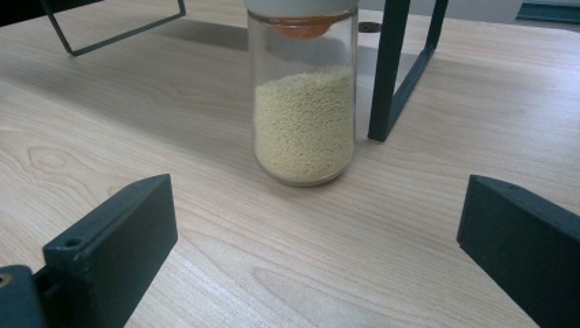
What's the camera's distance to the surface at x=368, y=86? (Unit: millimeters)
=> approx. 283 mm
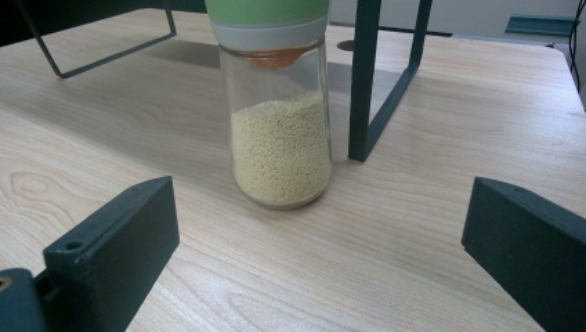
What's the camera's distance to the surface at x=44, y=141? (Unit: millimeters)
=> approx. 264 mm
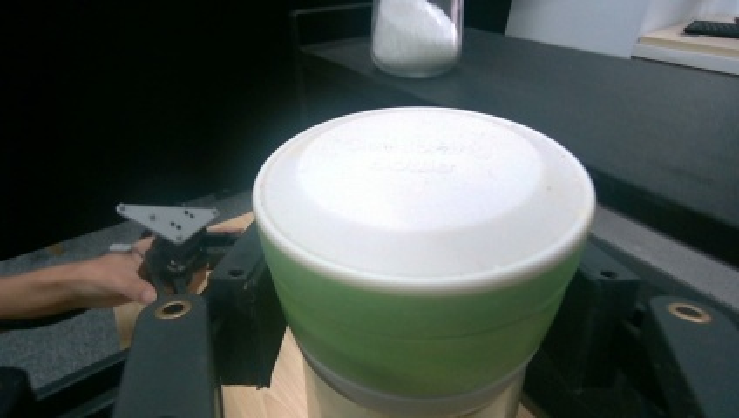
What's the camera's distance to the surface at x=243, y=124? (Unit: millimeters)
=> approx. 1403 mm
